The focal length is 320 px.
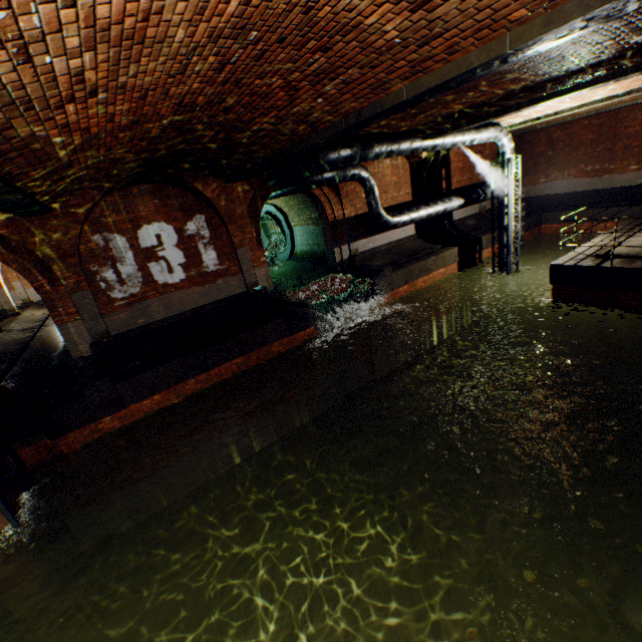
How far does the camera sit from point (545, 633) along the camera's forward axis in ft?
20.0

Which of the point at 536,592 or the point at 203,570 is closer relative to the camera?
the point at 536,592

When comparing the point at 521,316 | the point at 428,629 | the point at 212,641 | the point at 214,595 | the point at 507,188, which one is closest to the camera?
the point at 428,629

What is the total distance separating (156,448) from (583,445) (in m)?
12.6

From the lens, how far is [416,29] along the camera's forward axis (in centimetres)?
290

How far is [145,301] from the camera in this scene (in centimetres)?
1032

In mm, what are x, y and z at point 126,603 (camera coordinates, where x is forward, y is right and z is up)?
(8055, -4871, -7086)

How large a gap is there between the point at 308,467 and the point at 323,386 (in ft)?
9.38

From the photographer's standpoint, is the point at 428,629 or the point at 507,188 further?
the point at 507,188

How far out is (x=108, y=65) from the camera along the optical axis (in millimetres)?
2623

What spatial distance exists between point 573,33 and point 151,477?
11972 millimetres

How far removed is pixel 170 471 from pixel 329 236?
10.5 metres

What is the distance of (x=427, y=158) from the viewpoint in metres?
14.9

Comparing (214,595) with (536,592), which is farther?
(214,595)

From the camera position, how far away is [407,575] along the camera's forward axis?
7.70 metres

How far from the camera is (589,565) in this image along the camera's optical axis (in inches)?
273

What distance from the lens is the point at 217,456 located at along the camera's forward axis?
1031 cm

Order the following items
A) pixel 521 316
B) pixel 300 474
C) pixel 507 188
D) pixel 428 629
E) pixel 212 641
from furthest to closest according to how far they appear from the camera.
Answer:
pixel 521 316, pixel 507 188, pixel 300 474, pixel 212 641, pixel 428 629

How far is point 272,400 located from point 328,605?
18.3 feet

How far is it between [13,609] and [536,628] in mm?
10333

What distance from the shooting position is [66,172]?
17.4 feet

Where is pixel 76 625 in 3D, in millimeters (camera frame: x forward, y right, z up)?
(7141, -5434, -6772)

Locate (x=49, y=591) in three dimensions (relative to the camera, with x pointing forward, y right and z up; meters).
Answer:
(6.71, -5.67, -5.65)
